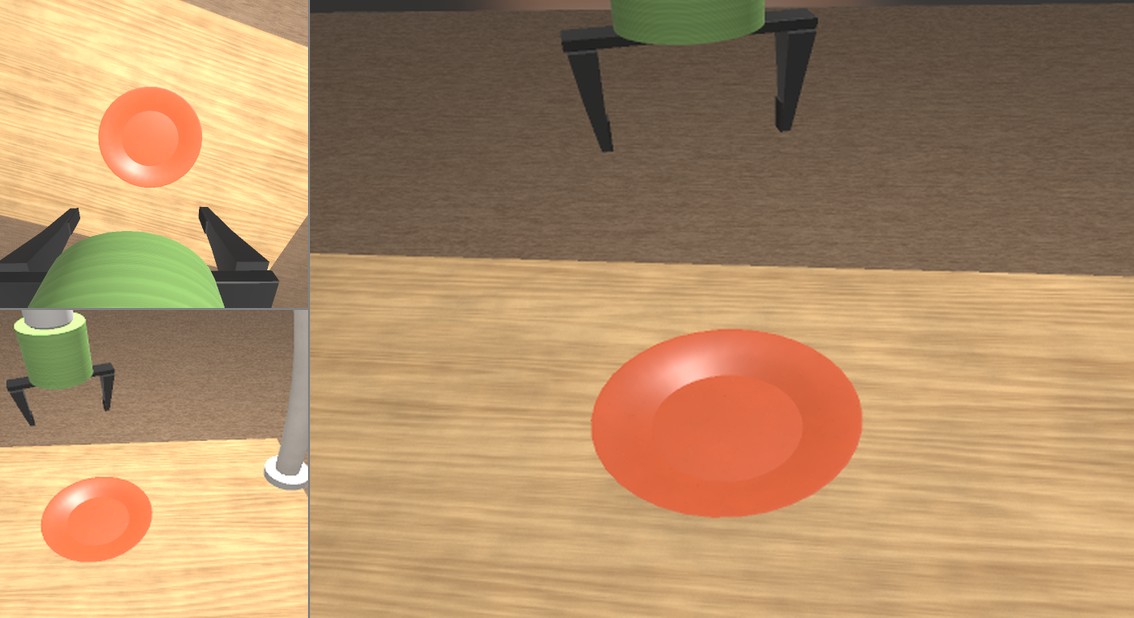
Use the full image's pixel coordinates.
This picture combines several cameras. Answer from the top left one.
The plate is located 23 cm from the end effector's fingertips.
